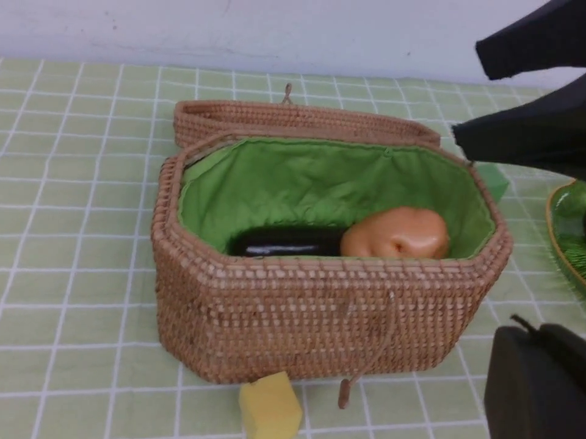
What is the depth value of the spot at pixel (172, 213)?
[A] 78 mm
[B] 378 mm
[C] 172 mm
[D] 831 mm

[B]

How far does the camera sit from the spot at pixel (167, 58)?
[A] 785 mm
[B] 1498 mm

[A]

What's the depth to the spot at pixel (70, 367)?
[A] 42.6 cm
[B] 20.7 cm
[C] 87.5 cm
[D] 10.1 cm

[A]

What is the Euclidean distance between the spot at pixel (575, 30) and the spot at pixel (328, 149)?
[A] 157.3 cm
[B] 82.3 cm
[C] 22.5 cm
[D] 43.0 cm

[C]

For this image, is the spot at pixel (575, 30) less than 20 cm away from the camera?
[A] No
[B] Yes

[A]

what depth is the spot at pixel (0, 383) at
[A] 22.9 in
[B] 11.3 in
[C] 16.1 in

[C]

